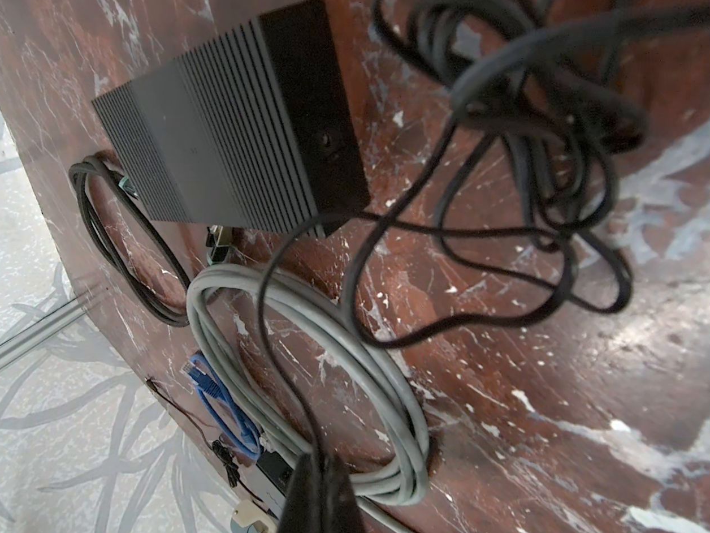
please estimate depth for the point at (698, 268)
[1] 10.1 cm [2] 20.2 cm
[1] 10.1 cm
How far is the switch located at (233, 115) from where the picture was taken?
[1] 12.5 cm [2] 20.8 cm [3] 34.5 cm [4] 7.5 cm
[1] 12.5 cm
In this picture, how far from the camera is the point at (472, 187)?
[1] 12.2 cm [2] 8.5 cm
[1] 12.2 cm
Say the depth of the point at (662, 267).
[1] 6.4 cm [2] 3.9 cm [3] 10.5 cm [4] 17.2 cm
[3] 10.5 cm
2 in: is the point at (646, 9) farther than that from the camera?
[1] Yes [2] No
[1] Yes
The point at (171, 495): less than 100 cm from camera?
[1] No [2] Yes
[2] Yes
